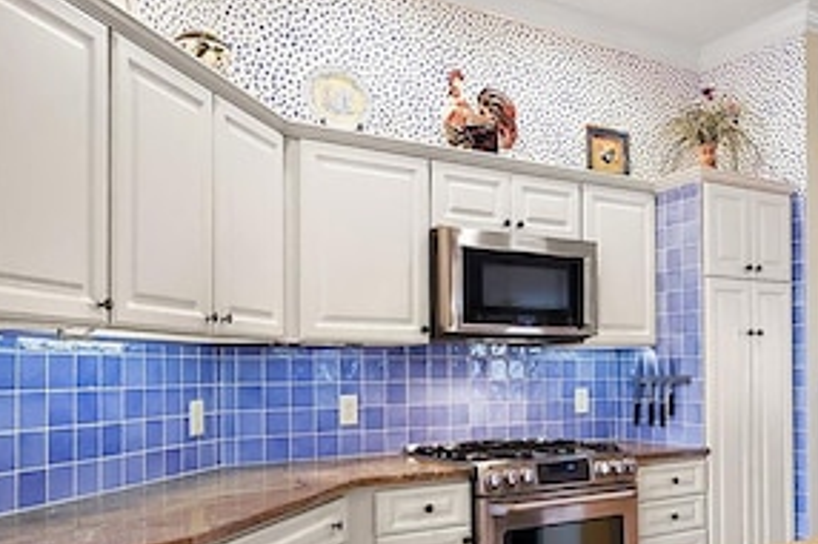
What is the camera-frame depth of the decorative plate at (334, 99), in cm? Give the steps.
Opposite edges: (308, 99), (370, 99)
Actual size across the line of sight: about 26.0 cm
Size in the image = 370 - 308 = 62 px
Focal length: about 770 px
Distance from the camera = focal length * actual size / size in the image = 770 * 26.0 / 62 = 322.9 cm
